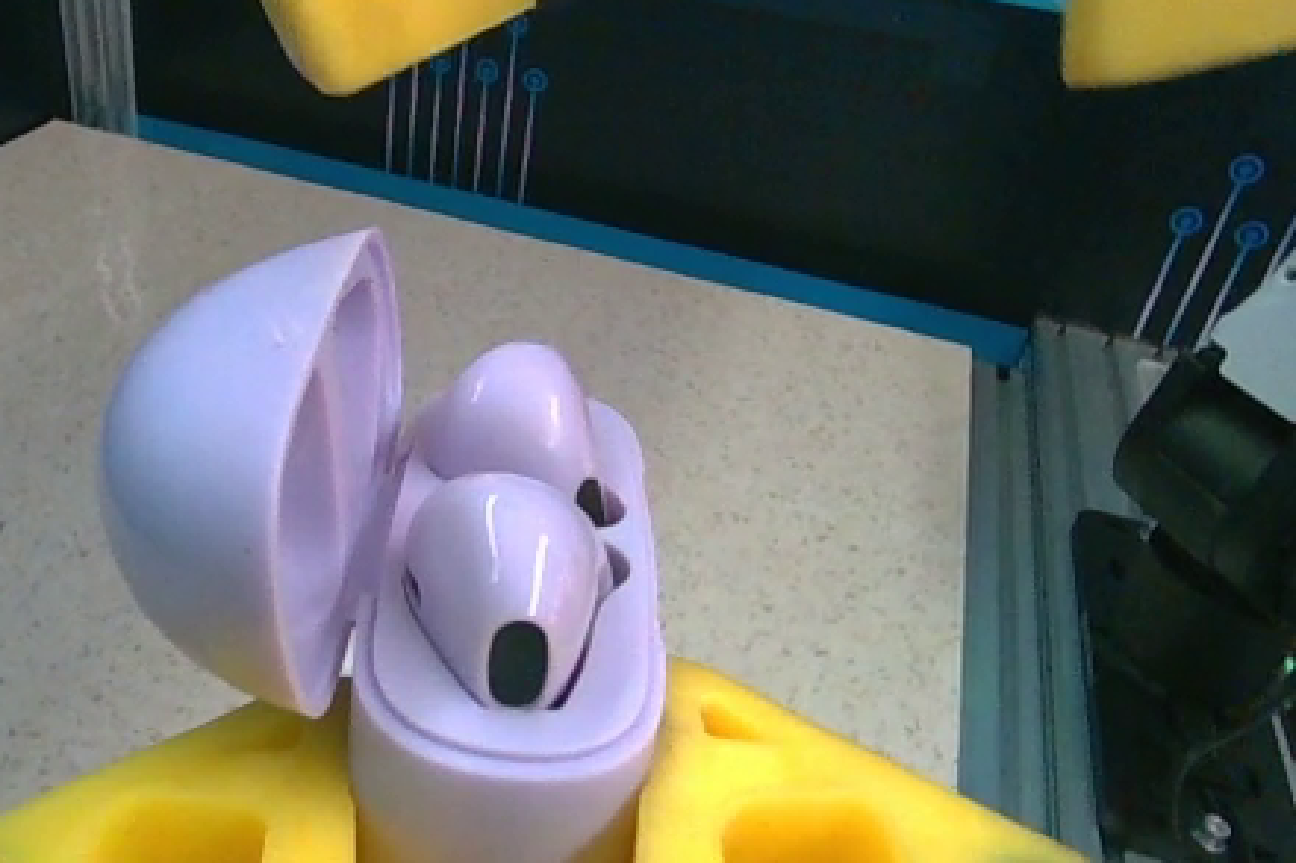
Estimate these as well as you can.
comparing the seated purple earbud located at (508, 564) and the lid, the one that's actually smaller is the seated purple earbud.
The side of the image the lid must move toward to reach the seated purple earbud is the right.
